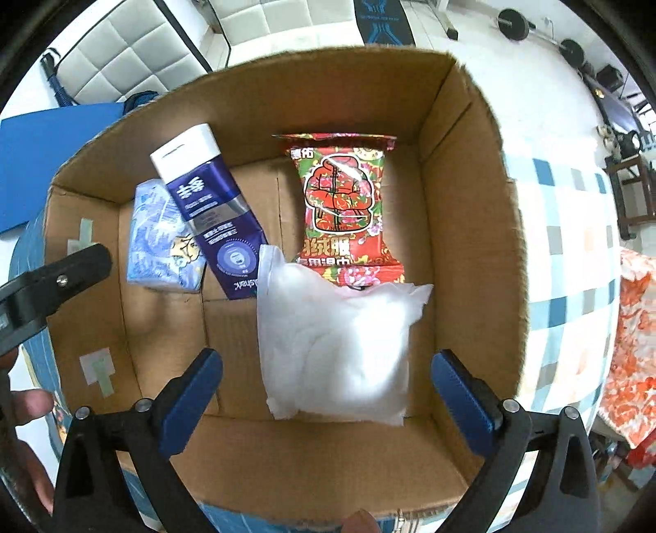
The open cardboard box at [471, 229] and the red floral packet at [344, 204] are 8cm apart.
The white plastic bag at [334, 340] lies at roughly 14cm from the camera.
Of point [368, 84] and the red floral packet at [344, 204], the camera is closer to point [368, 84].
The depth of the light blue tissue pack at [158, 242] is 17cm.
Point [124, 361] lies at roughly 21cm from the camera.
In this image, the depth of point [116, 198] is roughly 20cm.
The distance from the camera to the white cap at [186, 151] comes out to 13cm.
